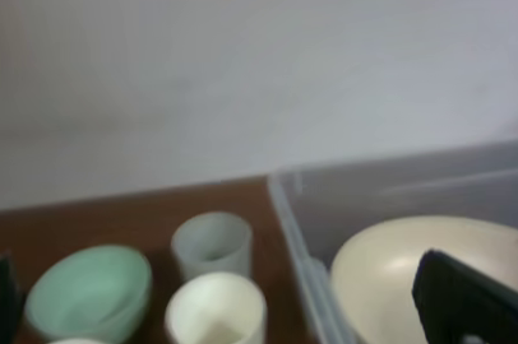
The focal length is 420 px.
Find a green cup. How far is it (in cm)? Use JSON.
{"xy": [88, 298], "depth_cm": 46.0}
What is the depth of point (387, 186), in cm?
40.4
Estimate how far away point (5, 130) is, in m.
0.625
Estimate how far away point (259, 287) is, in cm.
45.0
